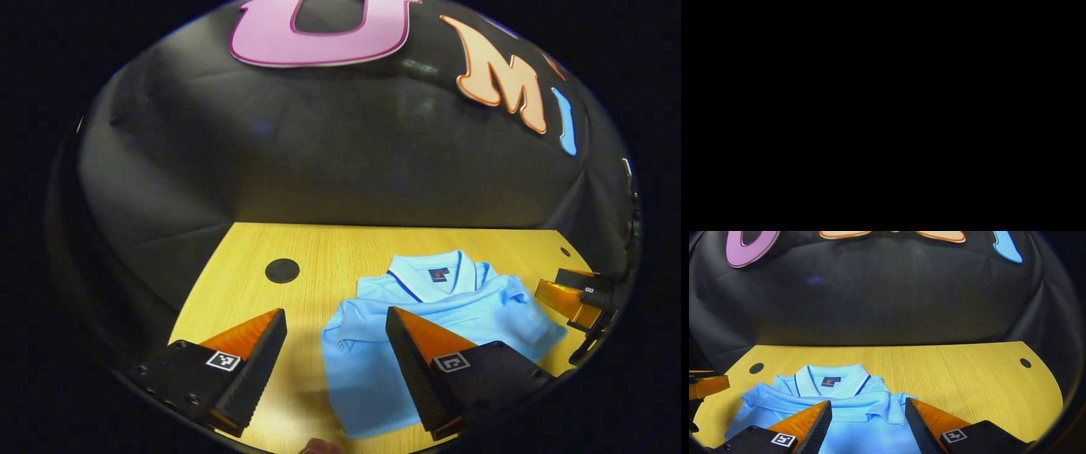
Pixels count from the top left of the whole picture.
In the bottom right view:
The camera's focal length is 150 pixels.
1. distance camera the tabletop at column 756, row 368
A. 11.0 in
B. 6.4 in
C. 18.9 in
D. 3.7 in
A.
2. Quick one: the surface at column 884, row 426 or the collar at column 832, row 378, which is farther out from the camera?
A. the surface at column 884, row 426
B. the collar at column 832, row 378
B.
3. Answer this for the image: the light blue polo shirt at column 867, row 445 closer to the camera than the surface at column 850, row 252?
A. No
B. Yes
B.
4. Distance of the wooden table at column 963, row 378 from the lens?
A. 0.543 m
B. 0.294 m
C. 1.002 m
B.
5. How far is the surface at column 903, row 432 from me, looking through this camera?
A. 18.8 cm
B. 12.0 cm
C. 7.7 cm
A.
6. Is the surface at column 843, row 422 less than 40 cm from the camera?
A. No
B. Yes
B.
